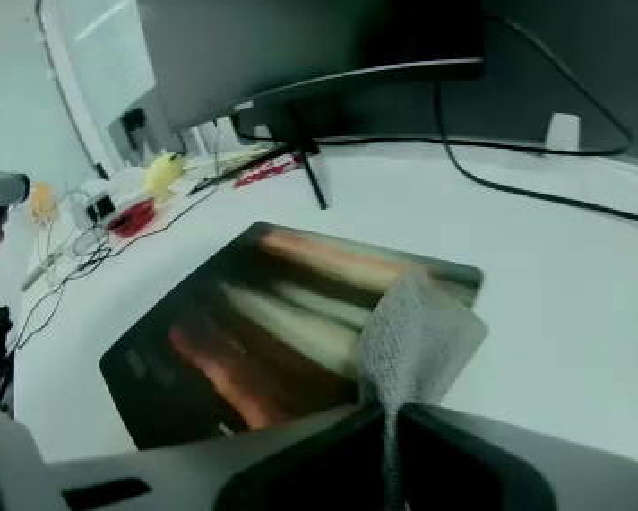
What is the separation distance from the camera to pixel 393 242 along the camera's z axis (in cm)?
20.7

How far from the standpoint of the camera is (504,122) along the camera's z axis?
11.32 inches

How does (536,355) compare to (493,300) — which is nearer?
(536,355)

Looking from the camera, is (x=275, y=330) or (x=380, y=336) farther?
(x=275, y=330)

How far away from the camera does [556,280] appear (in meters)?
0.127

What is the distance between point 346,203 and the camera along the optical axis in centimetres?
28.4

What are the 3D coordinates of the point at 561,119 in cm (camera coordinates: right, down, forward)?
(27.9, -17.6, 22.6)

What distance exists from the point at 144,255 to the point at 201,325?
0.221 meters

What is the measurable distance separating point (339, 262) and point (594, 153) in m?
0.329

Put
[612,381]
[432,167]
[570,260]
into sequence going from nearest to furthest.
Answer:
[612,381] → [570,260] → [432,167]

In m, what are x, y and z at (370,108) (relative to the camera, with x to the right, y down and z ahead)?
(0.074, -0.242, 0.413)

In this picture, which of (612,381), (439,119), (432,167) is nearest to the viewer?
(612,381)

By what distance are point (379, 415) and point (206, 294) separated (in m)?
0.180

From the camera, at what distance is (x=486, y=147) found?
1.040 feet

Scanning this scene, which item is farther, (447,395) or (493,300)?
(493,300)

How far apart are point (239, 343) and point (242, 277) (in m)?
0.070

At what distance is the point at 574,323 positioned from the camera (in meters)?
0.102

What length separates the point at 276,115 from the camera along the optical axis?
1.700 feet

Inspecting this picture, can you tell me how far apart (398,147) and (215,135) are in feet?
1.953

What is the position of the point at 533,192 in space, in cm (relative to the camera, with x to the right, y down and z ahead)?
(19.9, -6.5, 20.3)

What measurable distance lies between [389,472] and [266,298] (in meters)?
0.140

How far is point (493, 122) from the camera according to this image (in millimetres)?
298

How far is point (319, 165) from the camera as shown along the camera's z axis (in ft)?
1.345
